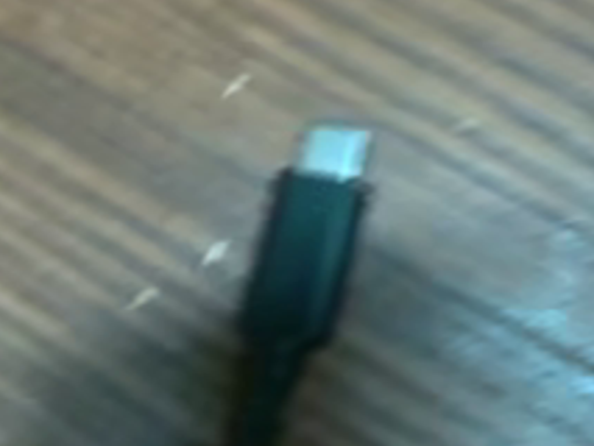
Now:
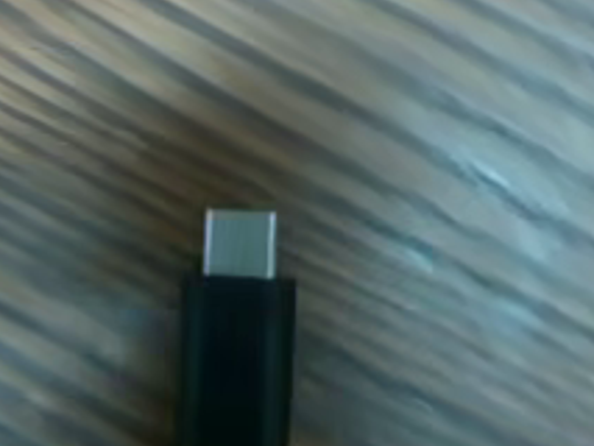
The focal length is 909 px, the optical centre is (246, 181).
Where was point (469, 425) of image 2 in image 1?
[531, 335]
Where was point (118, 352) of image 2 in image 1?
[219, 255]
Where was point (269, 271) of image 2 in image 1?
[348, 175]
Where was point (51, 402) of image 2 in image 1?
[158, 294]
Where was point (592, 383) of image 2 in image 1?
out of view
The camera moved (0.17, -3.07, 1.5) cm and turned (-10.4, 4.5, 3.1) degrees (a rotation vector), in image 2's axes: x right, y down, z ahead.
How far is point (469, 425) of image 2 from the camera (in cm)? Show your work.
In image 1: (531, 335)
Lens distortion: small
With the camera's turn undone = (531, 335) rotated by (10.4, -4.5, -3.1) degrees = (454, 154)
Parallax in y = 154 - 425 = -271 px
Pixels from centre = 154 - 181 = -27 px
Depth = (focal length * move down - pixels from centre * move ahead) / parallax = (909 * (-3.07) - (-27) * 1.5) / (-271) = (-2790.63 - (-40.5)) / (-271) = -2750.13 / (-271) = 10.1 cm
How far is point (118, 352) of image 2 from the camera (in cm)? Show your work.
In image 1: (219, 255)
Lens distortion: small
With the camera's turn undone = (219, 255) rotated by (10.4, -4.5, -3.1) degrees = (147, 93)
Parallax in y = 93 - 352 = -259 px
Pixels from centre = 93 - 181 = -88 px
Depth = (focal length * move down - pixels from centre * move ahead) / parallax = (909 * (-3.07) - (-88) * 1.5) / (-259) = (-2790.63 - (-132)) / (-259) = -2658.63 / (-259) = 10.3 cm
